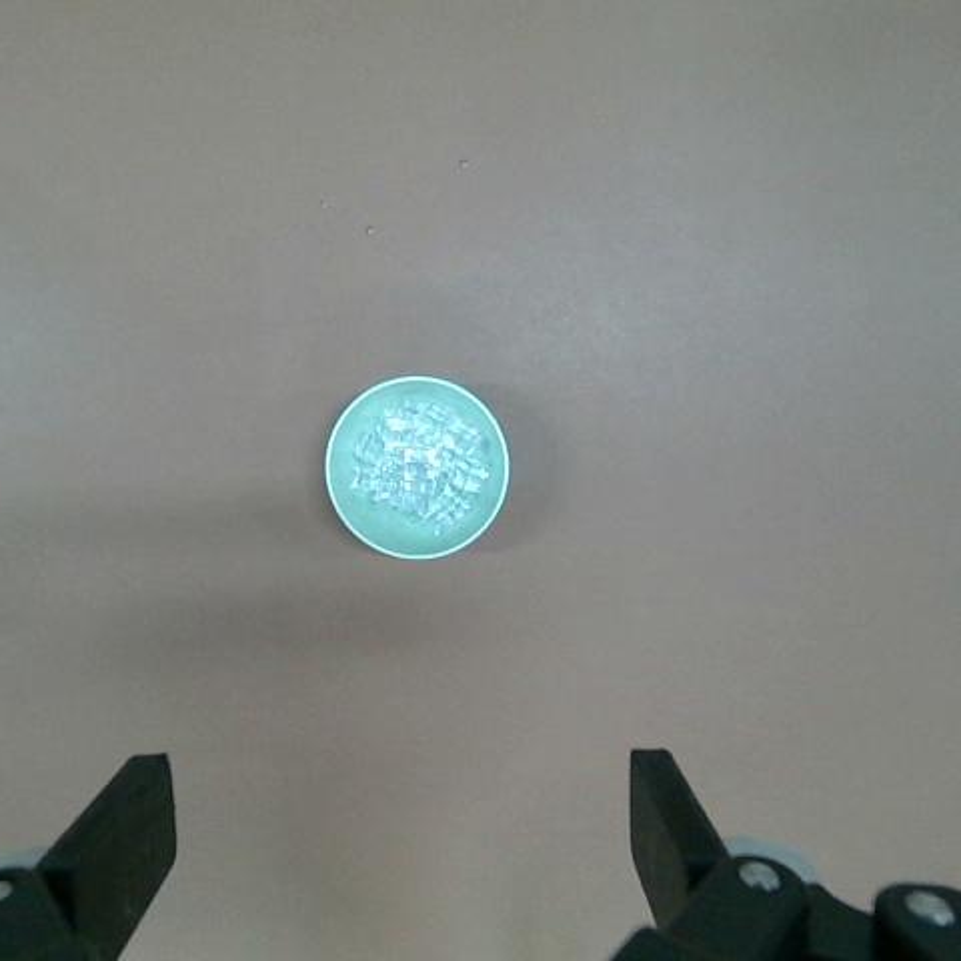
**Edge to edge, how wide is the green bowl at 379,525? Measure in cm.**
I'd estimate 13.6 cm.

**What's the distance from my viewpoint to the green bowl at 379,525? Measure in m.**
It's roughly 0.599 m from the lens.

